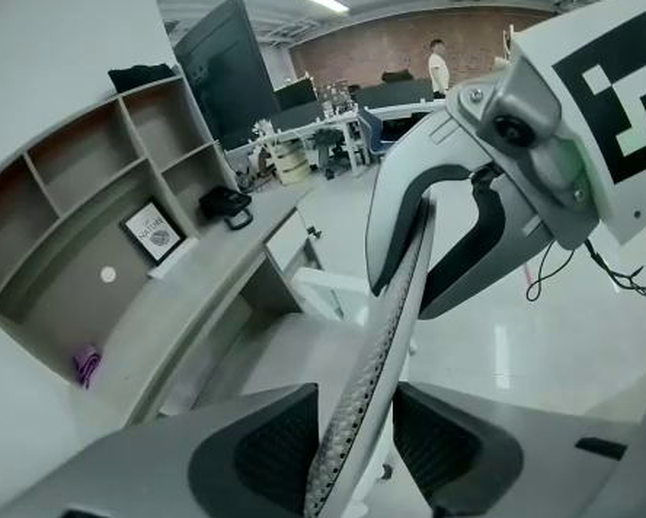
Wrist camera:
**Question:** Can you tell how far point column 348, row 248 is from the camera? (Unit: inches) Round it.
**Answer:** 67

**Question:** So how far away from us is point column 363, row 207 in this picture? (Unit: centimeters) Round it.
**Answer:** 214

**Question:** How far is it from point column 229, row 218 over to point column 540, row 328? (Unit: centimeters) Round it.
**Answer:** 148

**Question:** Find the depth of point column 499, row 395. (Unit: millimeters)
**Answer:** 621

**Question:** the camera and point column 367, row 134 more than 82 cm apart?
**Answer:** Yes.

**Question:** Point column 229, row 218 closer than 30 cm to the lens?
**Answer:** No.

